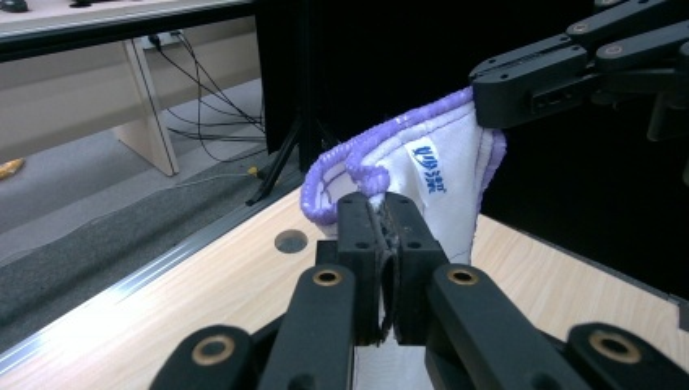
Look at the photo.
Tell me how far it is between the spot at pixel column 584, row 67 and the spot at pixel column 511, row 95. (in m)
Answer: I'd say 0.026 m.
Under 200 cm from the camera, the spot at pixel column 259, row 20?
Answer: Yes
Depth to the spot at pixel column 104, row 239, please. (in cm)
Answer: Estimated at 130.9 cm.
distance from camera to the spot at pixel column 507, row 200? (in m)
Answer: The spot at pixel column 507, row 200 sits about 1.105 m away.
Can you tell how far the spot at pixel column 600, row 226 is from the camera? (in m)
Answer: Somewhere near 0.962 m.
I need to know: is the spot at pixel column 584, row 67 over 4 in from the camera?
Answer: Yes
